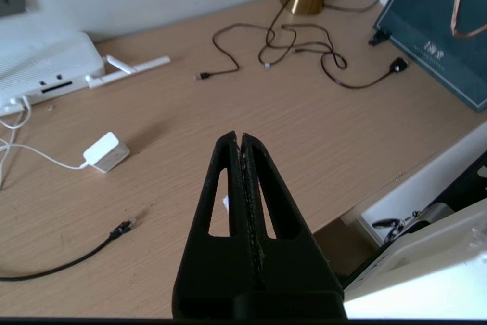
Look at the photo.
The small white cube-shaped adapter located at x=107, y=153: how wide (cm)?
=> 5.5 cm
